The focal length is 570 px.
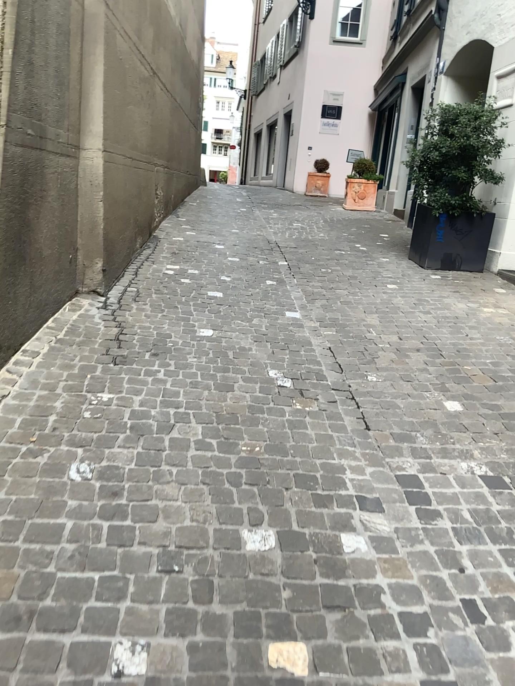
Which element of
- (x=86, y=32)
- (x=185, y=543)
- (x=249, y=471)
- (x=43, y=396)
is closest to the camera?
(x=185, y=543)

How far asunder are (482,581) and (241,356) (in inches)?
71.9

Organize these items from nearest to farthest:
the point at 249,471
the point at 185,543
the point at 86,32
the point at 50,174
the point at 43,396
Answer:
1. the point at 185,543
2. the point at 249,471
3. the point at 43,396
4. the point at 50,174
5. the point at 86,32

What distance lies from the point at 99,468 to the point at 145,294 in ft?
7.48

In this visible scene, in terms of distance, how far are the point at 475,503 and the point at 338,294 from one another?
2.73 meters

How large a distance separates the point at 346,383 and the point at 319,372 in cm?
18

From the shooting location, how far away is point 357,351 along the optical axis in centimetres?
361

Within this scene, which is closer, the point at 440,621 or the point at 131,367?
the point at 440,621

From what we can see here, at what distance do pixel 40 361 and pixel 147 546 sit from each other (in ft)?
4.76

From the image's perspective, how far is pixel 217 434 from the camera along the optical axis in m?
2.49

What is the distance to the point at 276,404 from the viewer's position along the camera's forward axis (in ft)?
9.27

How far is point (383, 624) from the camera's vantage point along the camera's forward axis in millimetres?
1646

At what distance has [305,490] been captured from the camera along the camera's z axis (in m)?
2.19

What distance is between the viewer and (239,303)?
4.28 metres

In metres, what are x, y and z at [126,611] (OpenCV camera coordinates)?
(-0.36, 0.76, 1.56)

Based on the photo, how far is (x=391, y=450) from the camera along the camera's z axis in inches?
99.8

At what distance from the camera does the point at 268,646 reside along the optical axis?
1.52 meters

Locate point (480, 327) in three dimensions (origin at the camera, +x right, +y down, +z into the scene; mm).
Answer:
(1618, -62, 4125)

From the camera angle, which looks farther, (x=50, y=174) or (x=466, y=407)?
(x=50, y=174)

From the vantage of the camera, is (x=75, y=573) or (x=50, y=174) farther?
(x=50, y=174)

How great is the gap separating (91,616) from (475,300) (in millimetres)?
4106

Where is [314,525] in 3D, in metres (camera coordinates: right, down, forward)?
(0.20, 0.67, 2.00)

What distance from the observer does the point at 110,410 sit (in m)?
2.56
